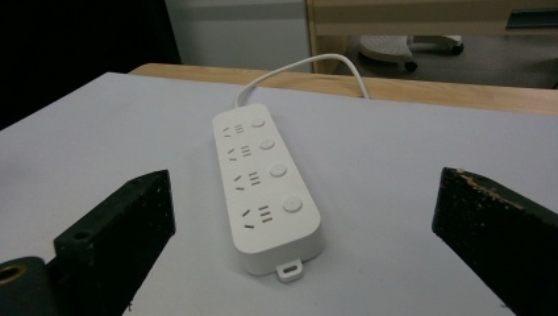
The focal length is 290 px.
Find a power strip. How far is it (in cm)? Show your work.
Position in the image: (274, 213)
Edges: (227, 200), (306, 186)
Span in pixels = sqrt((306 - 227)^2 + (200 - 186)^2) = 80 px
Physical span: about 6.7 cm
Distance from the camera = focal length * physical span / span in pixels = 290 * 6.7 / 80 = 24.3 cm
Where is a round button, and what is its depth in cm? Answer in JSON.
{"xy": [294, 202], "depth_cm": 22.5}
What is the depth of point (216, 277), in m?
0.222
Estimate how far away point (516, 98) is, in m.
0.365
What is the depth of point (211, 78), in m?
0.575
